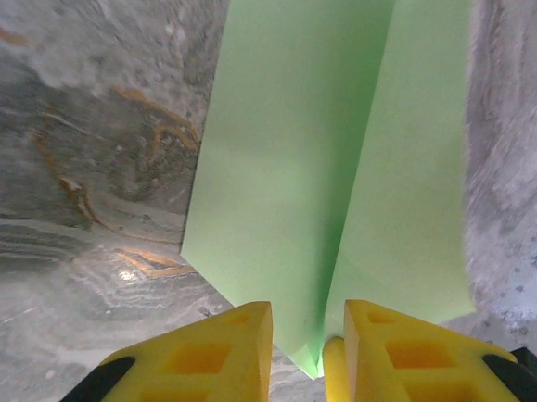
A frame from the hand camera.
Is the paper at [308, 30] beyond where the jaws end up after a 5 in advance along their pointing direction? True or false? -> False.
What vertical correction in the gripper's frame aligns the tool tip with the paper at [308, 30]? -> Up: 2.6 in.
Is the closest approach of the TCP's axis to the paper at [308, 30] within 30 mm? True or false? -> False.
